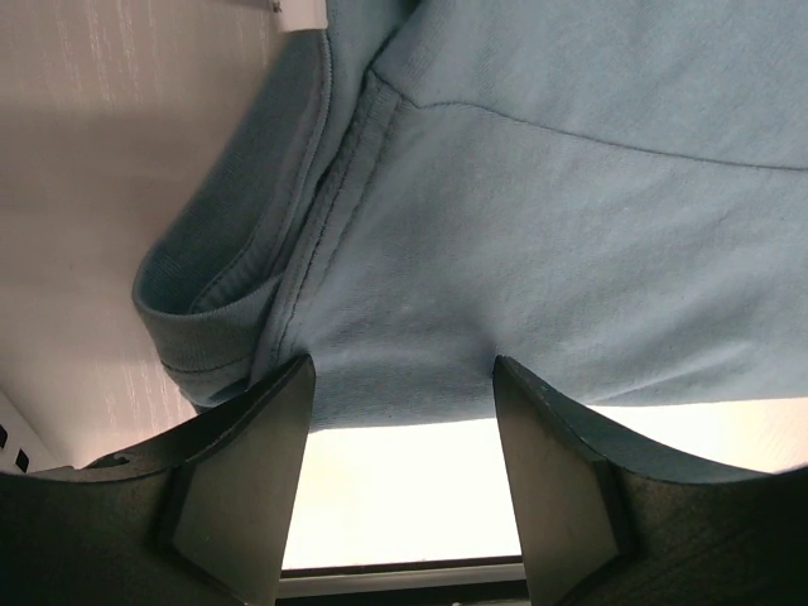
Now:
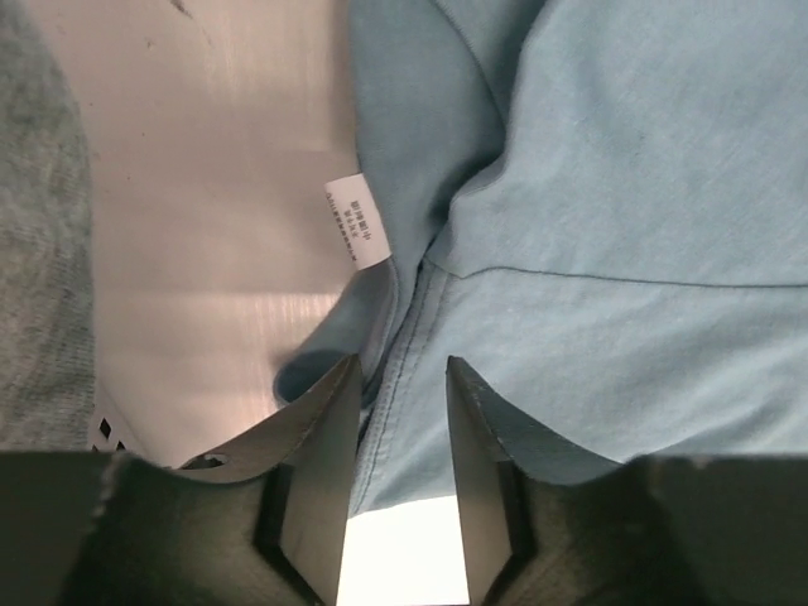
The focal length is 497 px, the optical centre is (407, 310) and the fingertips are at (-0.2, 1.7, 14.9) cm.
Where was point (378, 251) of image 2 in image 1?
[312, 15]
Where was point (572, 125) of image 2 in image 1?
out of view
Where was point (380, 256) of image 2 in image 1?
[315, 22]
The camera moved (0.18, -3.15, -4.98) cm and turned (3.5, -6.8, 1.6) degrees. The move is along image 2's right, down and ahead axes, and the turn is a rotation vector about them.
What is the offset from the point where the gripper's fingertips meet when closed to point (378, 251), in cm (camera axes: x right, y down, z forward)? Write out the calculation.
Same point in image 1: (312, 15)
Lens distortion: small
With the camera's turn undone = (312, 15) rotated by (-3.5, 6.8, -1.6) degrees = (367, 61)
Disparity in y = 61 - 251 = -190 px
Pixels from centre = 61 - 310 = -249 px
Depth = (focal length · move down - pixels from centre · move ahead) / disparity = (497 · (-3.15) - (-249) · (-4.98)) / (-190) = (-1565.55 - 1240.02) / (-190) = -2805.57 / (-190) = 14.8 cm
Right of the camera = (x - centre x) · depth / focal length = (378 - 407) · 14.8 / 497 = -0.9 cm
Down from the camera = (y - centre y) · depth / focal length = (251 - 310) · 14.8 / 497 = -1.8 cm
From the fingertips = (right, down, depth) - fingertips = (-0.9, -1.8, 14.8) - (-0.2, 1.7, 14.9) = (-0.7, -3.5, -0.1) cm
If I closed now, would that point be between the fingertips? no
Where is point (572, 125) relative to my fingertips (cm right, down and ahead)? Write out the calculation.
Same point in image 1: out of view, so can't triangulate
Depth ≈ 13.8 cm
Right of the camera = (x - centre x) · depth / focal length = (572 - 407) · 13.8 / 497 = 4.6 cm
Down from the camera = (y - centre y) · depth / focal length = (125 - 310) · 13.8 / 497 = -5.1 cm
From the fingertips = (right, down, depth) - fingertips = (4.6, -5.1, 13.8) - (-0.2, 1.7, 14.9) = (4.8, -6.8, -1.1) cm
If I closed now, would that point be between the fingertips? no
